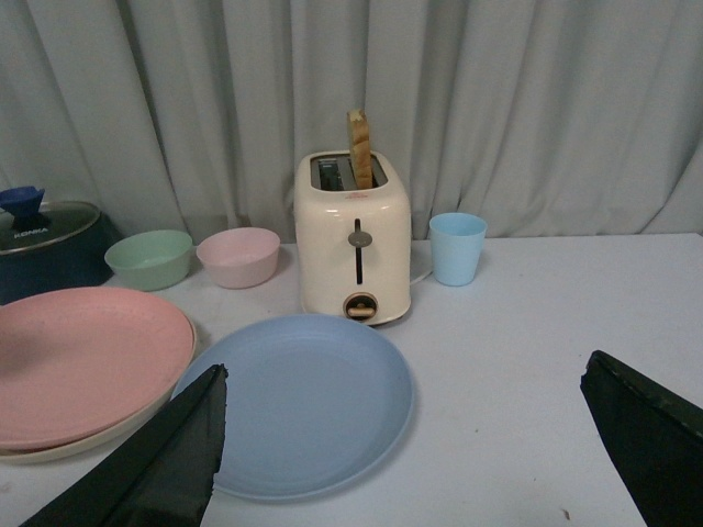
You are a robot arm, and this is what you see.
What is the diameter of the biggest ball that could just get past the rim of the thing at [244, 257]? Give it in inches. 4.2
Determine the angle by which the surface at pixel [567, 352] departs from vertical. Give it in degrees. 90
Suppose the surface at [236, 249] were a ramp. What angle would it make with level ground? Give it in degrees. 56
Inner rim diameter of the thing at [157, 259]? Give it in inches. 4.1
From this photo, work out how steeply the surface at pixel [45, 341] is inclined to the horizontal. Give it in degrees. 17
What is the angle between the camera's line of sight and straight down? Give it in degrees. 59
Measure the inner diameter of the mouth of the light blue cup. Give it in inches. 2.9
